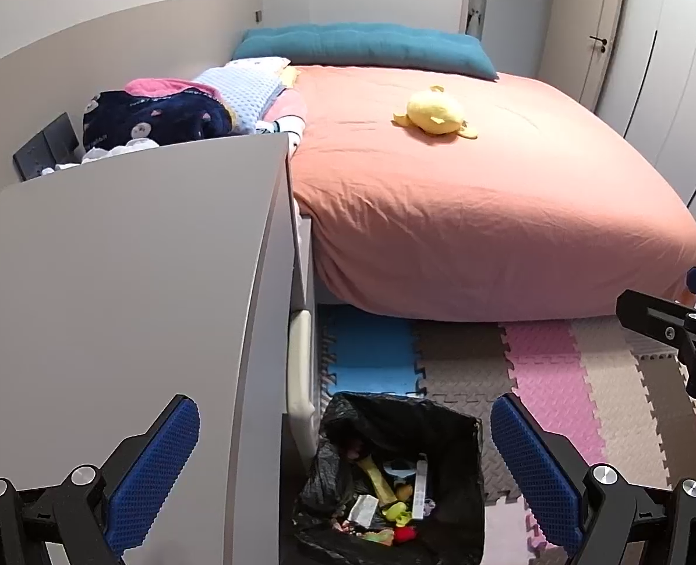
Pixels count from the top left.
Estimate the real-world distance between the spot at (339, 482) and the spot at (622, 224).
105 cm
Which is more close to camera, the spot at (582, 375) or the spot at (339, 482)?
the spot at (339, 482)
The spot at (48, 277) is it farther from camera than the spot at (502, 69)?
nope
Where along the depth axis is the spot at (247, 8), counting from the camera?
173 cm
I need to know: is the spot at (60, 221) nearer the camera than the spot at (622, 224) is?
yep
